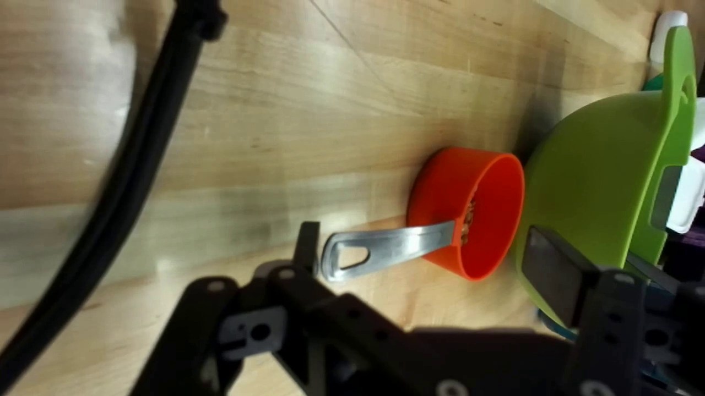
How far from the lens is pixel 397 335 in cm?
8.5

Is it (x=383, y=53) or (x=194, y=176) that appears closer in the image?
(x=194, y=176)

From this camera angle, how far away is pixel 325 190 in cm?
17.6

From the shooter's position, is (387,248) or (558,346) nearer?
(558,346)

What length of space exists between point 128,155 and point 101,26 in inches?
1.34

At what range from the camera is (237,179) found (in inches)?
5.67

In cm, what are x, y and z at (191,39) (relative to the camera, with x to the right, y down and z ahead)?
(-4.6, -4.5, 11.4)

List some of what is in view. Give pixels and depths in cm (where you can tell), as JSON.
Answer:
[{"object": "bowl", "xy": [589, 165], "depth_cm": 24.8}, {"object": "black cable", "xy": [149, 126]}, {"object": "cup", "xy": [465, 214]}]

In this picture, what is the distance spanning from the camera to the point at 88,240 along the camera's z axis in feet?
0.367

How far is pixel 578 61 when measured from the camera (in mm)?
352

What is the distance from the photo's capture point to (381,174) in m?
0.200

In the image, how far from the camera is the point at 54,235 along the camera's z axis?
0.359 feet

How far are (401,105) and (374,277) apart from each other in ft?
0.297

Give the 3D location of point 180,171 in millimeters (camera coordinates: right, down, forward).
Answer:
(-55, -9, 129)

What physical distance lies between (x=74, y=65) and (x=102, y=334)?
79mm

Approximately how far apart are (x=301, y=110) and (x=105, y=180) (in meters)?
0.071

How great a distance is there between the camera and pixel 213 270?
5.76 inches

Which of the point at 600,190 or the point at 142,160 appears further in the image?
the point at 600,190
